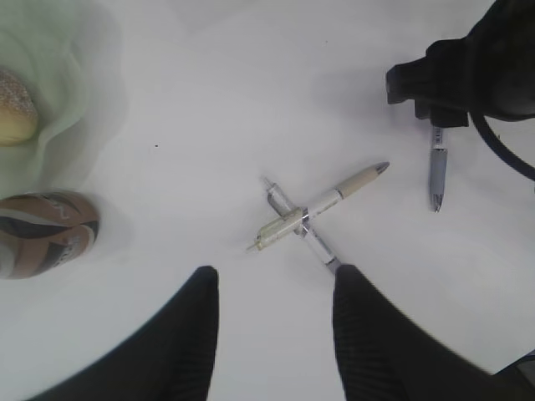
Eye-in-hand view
Prompt: How far must the end effector move forward until its tips are level with the bread? No need to be exact.
Response: Approx. 0.21 m

Prompt: Is the bread on the gripper's right or left side?
Response: Left

